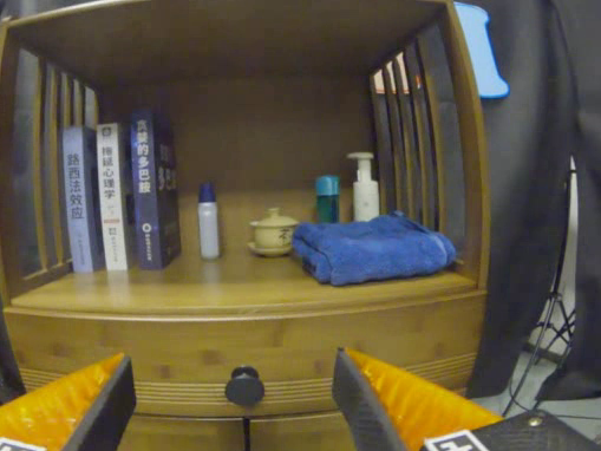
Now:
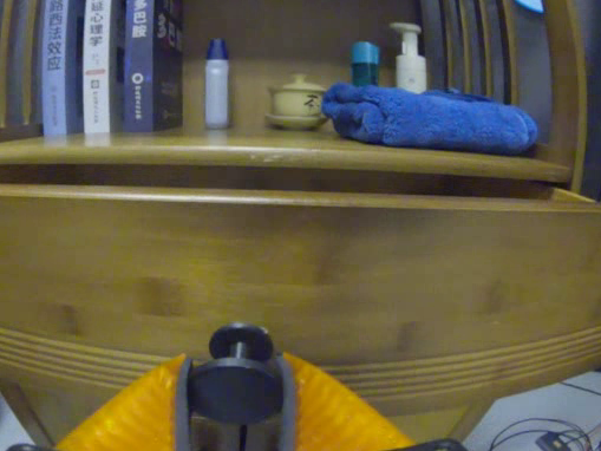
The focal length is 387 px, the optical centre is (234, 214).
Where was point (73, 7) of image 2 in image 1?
[87, 160]
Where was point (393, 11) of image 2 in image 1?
[351, 125]
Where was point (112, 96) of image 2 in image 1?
[127, 240]
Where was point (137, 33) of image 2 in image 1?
[143, 189]
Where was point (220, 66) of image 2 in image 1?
[210, 208]
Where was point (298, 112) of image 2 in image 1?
[274, 244]
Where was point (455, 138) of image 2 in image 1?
[385, 274]
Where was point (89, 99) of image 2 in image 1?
[108, 243]
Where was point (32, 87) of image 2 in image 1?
[62, 231]
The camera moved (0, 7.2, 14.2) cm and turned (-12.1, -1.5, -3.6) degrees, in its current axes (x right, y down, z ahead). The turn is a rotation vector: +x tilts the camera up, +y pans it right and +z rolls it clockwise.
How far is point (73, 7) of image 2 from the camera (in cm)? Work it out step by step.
Same point in image 1: (87, 160)
Lens distortion: too large to triangulate
Depth by eye ≈ 37.5 cm
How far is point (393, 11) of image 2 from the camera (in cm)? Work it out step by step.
Same point in image 1: (351, 125)
Lens distortion: too large to triangulate
Depth by eye ≈ 50.2 cm
